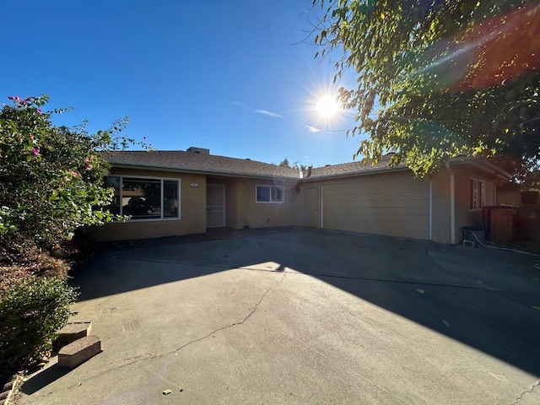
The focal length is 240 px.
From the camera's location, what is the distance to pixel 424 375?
209 cm

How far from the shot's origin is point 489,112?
405 cm

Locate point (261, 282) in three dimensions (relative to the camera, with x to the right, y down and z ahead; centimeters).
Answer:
(-15, 152, 455)

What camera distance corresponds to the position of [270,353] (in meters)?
2.41

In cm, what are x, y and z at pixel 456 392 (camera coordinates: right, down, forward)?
(149, 151, 190)

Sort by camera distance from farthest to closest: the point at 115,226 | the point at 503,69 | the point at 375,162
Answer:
1. the point at 115,226
2. the point at 375,162
3. the point at 503,69

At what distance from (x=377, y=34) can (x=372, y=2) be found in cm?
87

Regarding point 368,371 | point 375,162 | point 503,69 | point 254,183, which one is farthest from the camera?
point 254,183

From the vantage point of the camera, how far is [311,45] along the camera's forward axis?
3562 mm

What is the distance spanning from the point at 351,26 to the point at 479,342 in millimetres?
4109

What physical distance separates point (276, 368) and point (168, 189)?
8.41 m

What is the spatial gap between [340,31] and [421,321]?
4.04 meters

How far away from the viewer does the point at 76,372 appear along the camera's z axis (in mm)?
2152

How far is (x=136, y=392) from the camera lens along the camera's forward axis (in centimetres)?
190

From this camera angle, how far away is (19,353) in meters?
2.09

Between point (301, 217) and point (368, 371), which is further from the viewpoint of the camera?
point (301, 217)

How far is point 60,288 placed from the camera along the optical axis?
2598 mm

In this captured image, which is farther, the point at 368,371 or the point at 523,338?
the point at 523,338

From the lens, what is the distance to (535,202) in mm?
16734

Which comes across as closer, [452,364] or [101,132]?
[452,364]

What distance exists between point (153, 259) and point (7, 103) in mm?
4092

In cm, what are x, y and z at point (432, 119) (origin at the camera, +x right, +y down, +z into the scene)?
(311, -159, 457)

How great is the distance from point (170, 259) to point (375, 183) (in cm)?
837
